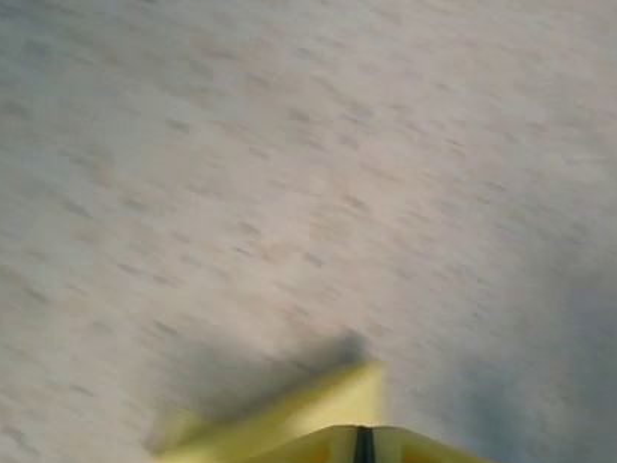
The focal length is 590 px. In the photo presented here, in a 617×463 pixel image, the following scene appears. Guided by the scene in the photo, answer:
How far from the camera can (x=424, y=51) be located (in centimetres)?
21.2

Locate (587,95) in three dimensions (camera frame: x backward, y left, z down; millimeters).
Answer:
(-297, -147, -72)

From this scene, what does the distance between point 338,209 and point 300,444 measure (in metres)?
0.117

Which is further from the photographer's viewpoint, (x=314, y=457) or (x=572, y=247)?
(x=572, y=247)

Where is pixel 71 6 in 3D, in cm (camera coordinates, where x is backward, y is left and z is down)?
(-13.6, 5.3, -5.0)

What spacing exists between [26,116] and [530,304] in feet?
0.757

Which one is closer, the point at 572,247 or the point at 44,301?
the point at 44,301

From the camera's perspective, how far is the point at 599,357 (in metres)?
0.334

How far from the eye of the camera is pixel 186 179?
0.515 ft

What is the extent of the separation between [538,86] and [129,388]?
0.218m

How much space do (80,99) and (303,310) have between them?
0.291ft

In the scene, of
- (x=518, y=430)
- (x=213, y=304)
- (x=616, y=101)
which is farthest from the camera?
(x=616, y=101)

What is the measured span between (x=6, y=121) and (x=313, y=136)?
85mm

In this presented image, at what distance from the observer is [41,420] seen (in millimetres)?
139

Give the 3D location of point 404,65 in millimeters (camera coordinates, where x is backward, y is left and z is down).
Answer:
(-206, -34, -59)

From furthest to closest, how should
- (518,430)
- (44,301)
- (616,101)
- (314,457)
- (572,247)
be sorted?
(616,101) > (572,247) > (518,430) > (44,301) > (314,457)

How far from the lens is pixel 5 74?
129 millimetres

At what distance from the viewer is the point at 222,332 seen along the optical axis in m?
0.168

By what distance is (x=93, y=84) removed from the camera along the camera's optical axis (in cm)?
14.0

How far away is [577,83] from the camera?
0.947ft

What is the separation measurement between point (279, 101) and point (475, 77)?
9.9cm

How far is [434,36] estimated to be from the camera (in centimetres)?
21.5

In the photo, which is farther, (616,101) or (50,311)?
(616,101)
